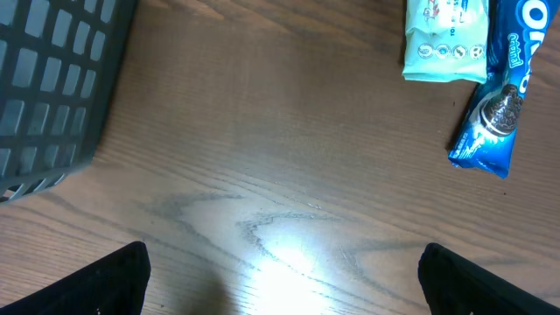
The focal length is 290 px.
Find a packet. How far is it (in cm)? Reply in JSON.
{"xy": [446, 31], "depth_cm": 25.8}
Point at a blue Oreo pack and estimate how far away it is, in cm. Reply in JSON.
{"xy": [521, 18], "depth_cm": 24.4}
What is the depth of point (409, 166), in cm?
30.2
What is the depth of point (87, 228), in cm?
31.9
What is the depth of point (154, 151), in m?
0.312
